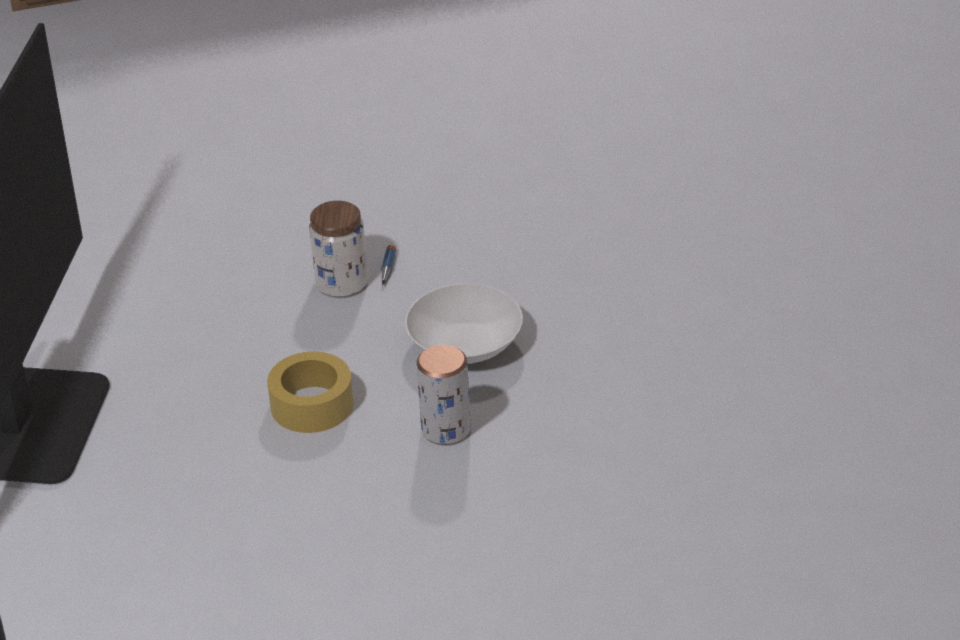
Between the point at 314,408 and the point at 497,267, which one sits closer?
the point at 314,408

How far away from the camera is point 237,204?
3.490 meters

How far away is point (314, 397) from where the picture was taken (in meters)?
3.059

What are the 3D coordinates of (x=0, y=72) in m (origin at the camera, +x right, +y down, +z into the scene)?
(-0.789, -0.407, 3.807)

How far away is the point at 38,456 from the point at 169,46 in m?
1.026

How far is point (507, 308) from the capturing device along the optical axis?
3220 millimetres

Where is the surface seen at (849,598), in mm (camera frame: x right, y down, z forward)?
(447, 337, 2802)

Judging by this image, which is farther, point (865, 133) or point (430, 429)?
point (865, 133)

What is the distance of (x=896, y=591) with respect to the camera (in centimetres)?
280.8

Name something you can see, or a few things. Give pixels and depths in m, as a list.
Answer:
- can [443,394]: 2.989 m
- marker [388,262]: 3.338 m

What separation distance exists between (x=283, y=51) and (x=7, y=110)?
0.954 m

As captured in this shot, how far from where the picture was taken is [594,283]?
130.12 inches

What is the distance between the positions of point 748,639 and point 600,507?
0.945 feet

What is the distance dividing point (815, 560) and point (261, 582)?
0.685m

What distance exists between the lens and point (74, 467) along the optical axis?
3035 millimetres

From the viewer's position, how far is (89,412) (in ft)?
10.208

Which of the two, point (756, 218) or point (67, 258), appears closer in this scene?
point (67, 258)

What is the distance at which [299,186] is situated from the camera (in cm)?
352.0
